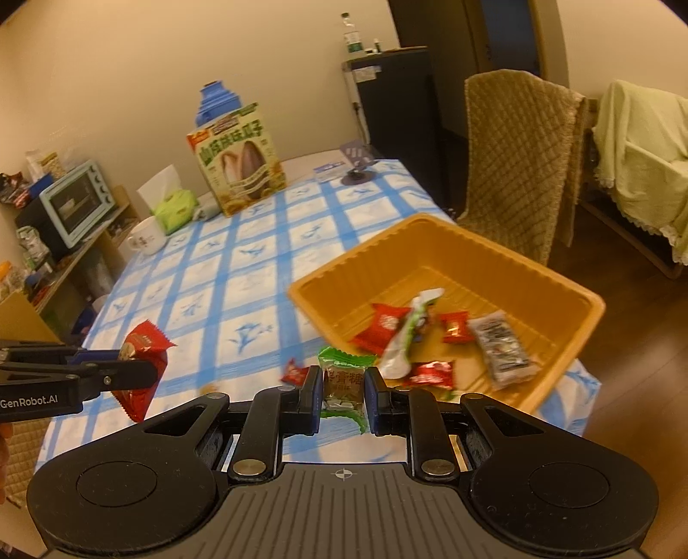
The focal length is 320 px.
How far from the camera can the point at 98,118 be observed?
102.9 centimetres

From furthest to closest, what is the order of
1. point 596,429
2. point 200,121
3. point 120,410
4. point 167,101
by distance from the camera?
point 167,101
point 596,429
point 200,121
point 120,410

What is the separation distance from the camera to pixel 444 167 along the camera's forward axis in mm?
1153

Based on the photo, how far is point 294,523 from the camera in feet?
0.140

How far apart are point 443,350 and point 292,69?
1337 millimetres

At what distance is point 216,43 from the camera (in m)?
0.975

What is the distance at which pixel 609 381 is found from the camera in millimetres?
855

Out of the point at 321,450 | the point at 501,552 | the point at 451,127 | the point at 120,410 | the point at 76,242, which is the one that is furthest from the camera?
the point at 451,127

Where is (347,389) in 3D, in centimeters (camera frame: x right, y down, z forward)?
(0.2, 3.7, 12.7)

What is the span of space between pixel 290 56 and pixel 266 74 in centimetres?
12.9

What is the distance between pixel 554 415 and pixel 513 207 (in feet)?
2.512

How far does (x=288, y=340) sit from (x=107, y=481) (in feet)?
1.148

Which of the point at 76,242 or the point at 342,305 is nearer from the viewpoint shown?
the point at 342,305

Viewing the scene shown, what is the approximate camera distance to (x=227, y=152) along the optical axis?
26.83 inches

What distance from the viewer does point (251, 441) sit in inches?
2.58

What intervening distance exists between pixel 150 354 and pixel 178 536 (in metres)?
0.166

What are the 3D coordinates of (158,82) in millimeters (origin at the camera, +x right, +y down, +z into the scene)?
(-829, -967, 1024)

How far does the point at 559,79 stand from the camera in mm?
1229

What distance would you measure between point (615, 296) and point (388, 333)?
56.44 inches

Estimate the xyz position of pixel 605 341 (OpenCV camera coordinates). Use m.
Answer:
(1.065, 0.177, 0.973)

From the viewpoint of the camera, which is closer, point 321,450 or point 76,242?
point 321,450

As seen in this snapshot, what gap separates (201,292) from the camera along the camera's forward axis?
53.4cm

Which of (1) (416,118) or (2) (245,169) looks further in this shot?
(1) (416,118)
